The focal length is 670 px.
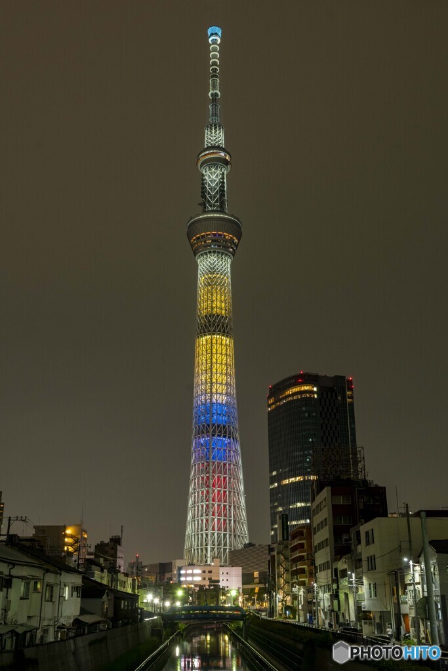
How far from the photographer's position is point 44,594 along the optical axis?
47125 mm

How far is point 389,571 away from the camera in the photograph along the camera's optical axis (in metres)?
61.9

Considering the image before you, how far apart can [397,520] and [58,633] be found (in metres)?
33.5

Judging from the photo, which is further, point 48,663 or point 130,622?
point 130,622

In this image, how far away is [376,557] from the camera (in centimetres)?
6550

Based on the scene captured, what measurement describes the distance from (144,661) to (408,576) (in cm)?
2508

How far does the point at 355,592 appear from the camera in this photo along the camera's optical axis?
68.8 m

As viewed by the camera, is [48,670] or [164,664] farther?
[164,664]

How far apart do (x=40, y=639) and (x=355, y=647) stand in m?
23.1

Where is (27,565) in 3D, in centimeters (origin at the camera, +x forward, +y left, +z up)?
(4353, 1282, -1503)

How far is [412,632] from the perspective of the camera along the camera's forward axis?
52312 mm

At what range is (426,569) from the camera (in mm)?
28969

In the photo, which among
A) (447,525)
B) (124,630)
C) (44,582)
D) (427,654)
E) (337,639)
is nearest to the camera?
(427,654)

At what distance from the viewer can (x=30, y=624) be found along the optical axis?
143 feet

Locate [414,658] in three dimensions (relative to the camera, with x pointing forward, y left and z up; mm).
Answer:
(28219, -8060, -13689)

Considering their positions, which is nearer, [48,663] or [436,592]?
[48,663]

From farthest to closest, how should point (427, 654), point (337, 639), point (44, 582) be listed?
1. point (44, 582)
2. point (337, 639)
3. point (427, 654)

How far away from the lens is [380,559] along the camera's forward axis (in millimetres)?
64375

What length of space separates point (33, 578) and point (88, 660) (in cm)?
762

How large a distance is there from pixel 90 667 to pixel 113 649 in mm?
9637

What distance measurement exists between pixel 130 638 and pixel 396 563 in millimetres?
24992

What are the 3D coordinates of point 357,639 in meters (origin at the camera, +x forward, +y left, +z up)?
(37.19, -7.44, -16.98)

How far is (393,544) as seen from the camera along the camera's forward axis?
210 feet
